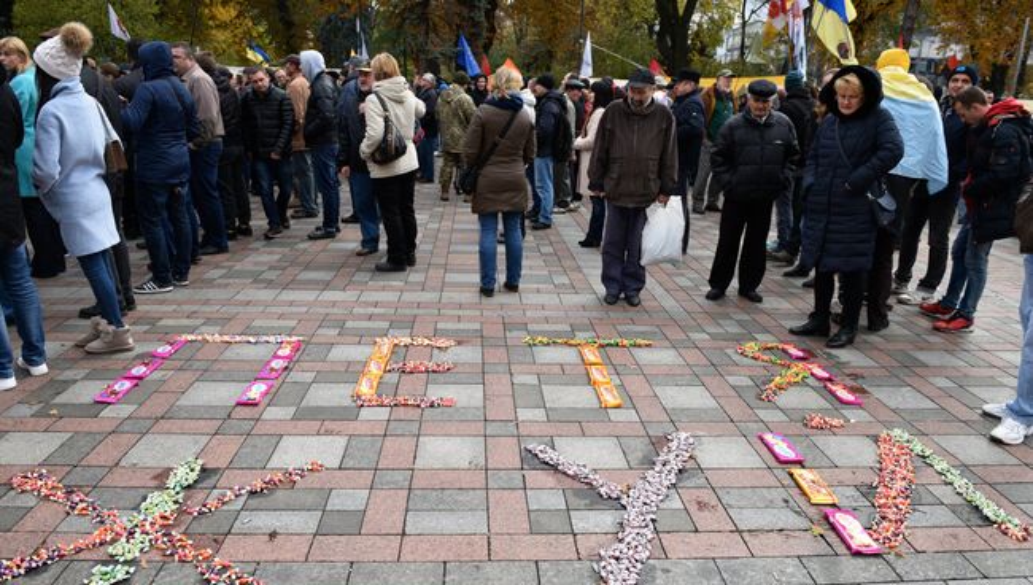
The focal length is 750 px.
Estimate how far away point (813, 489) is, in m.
3.670
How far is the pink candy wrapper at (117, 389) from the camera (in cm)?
458.6
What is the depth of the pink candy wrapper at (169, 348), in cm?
534.0
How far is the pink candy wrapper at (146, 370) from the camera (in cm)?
495.5
